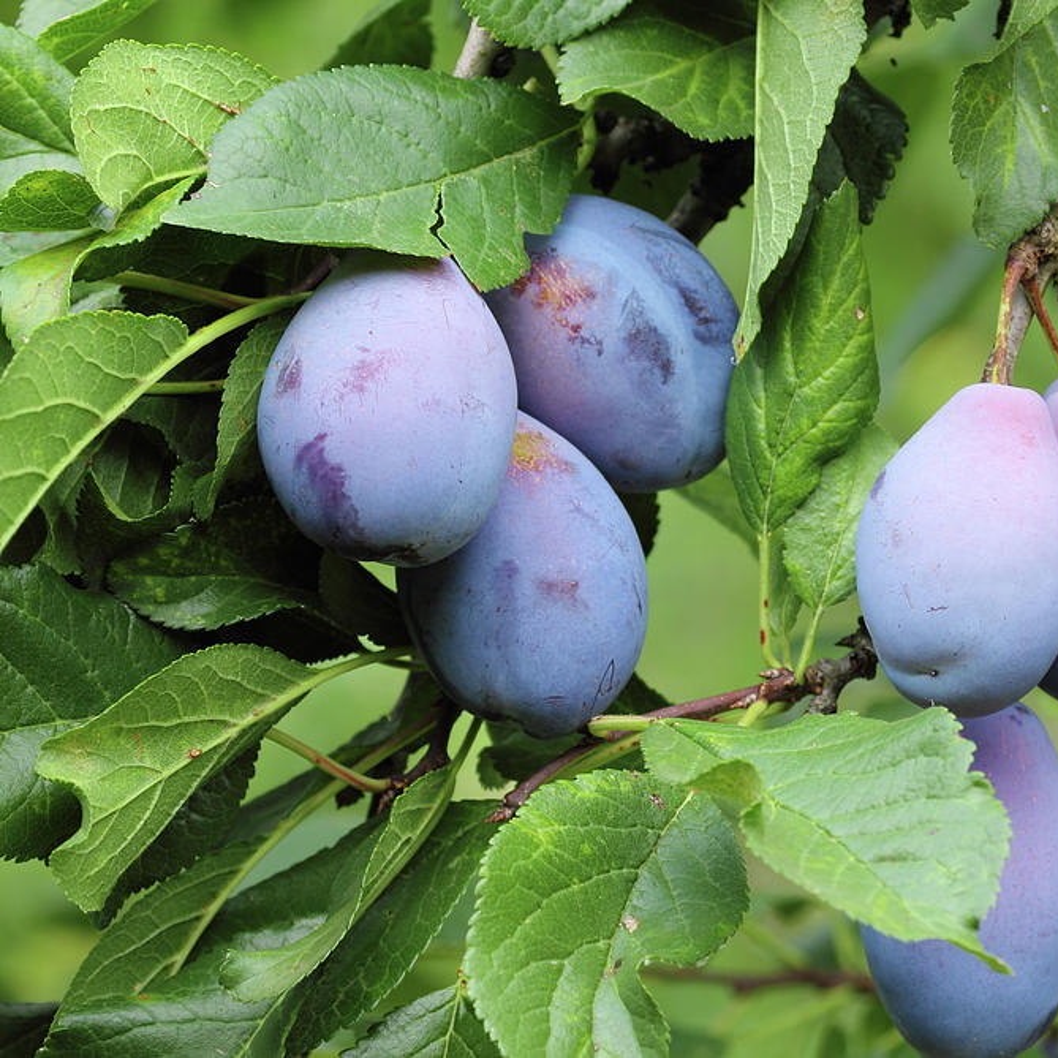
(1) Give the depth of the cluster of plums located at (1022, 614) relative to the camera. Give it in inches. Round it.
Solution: 12
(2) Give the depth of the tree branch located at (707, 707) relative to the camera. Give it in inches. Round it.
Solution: 14
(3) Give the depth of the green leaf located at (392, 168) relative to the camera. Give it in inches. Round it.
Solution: 13
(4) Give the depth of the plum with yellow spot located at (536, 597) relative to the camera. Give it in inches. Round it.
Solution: 13
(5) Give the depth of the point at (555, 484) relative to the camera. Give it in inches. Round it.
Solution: 13
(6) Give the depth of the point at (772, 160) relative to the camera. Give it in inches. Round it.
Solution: 13
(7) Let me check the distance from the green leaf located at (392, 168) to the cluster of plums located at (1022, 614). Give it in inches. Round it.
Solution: 4
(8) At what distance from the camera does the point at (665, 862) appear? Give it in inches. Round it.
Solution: 13
